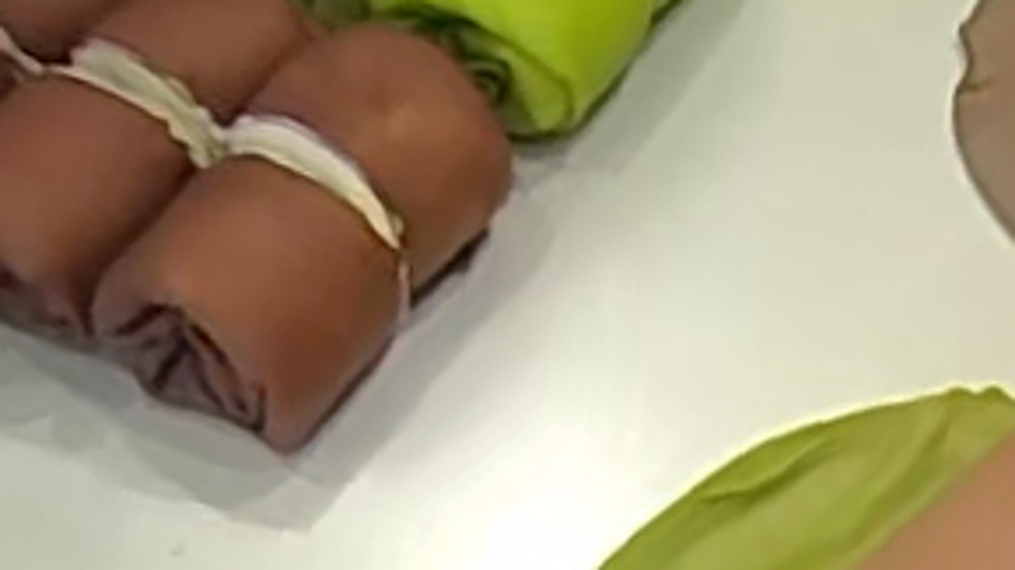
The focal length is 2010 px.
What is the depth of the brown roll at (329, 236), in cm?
51.2
